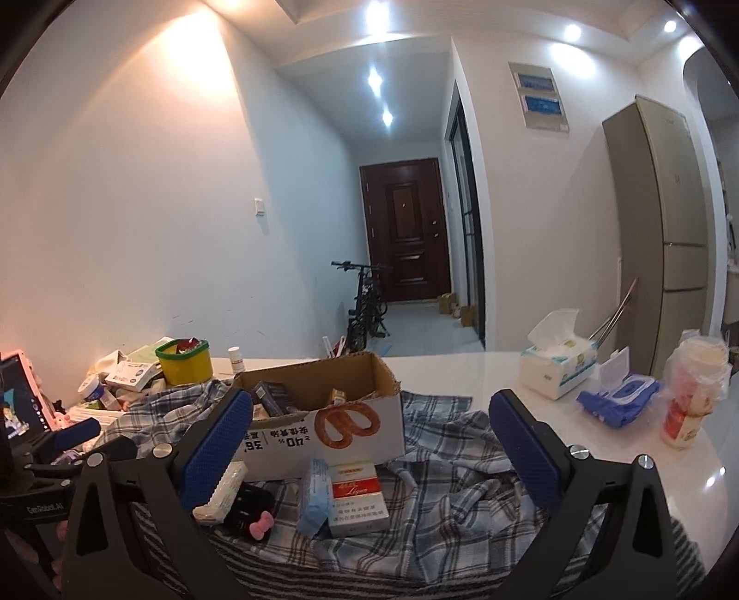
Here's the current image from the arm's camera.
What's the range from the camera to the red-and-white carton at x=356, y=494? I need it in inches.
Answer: The red-and-white carton at x=356, y=494 sits about 9.3 in away.
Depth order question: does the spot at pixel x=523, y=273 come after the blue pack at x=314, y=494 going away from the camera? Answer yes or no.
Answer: Yes
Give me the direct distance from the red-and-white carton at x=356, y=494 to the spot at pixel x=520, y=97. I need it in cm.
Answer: About 198.5 cm, straight-line.
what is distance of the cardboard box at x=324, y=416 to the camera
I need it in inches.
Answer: 10.7 in, roughly.
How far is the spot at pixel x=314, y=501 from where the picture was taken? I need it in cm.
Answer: Close to 20.3 cm.
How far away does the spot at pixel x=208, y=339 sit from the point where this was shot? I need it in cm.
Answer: It's 101.6 cm away.
